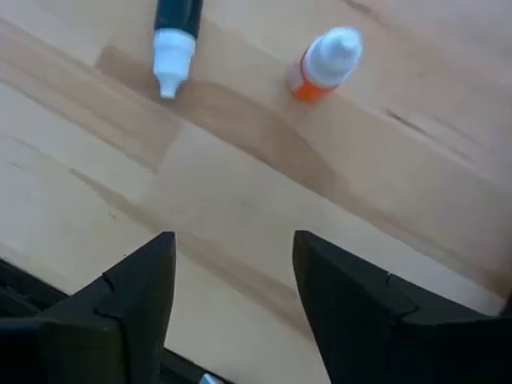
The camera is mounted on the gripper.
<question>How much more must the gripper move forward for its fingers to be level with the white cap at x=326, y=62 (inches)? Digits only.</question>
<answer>1.6</answer>
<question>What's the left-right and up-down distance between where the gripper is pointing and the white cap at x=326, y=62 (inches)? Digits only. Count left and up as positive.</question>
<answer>(-1.3, 2.2)</answer>
